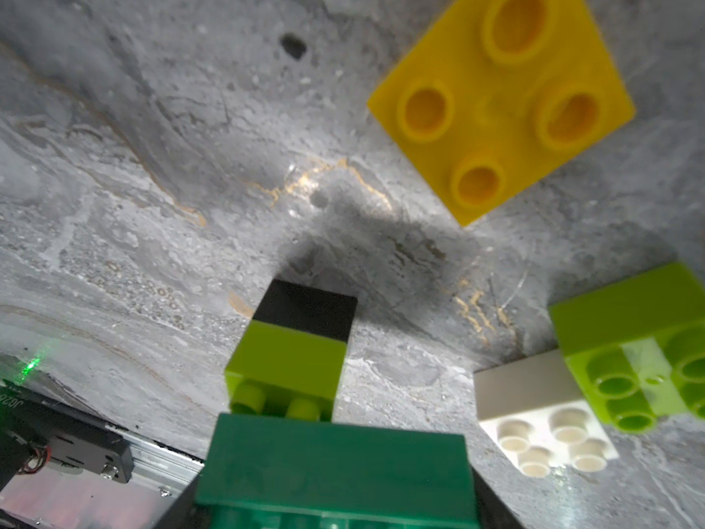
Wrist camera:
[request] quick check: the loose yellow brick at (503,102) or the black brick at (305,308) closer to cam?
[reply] The loose yellow brick.
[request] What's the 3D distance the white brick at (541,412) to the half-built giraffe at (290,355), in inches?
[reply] 3.1 in.
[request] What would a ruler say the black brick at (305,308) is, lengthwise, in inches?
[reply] 1.2 in.
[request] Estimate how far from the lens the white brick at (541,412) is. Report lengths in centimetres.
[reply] 10.2 cm.
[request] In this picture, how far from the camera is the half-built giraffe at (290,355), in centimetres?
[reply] 9.3 cm.
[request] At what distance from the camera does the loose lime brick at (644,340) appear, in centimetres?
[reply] 7.8 cm.
